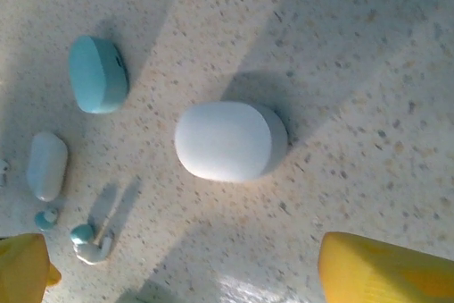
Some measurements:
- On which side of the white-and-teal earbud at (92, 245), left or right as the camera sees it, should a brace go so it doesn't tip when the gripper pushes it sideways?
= left
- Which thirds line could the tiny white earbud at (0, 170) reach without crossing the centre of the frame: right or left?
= left
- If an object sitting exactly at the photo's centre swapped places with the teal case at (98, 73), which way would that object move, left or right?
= left
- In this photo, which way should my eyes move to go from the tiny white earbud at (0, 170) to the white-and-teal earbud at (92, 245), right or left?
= right
